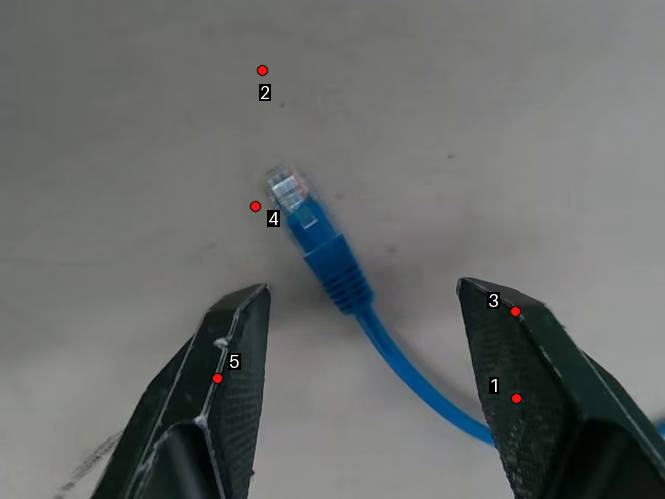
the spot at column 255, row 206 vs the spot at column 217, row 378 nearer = the spot at column 217, row 378
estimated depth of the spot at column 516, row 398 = 74 millimetres
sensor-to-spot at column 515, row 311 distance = 72 millimetres
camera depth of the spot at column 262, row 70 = 95 millimetres
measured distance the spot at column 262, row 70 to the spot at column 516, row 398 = 88 millimetres
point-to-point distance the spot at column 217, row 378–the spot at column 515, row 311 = 52 millimetres
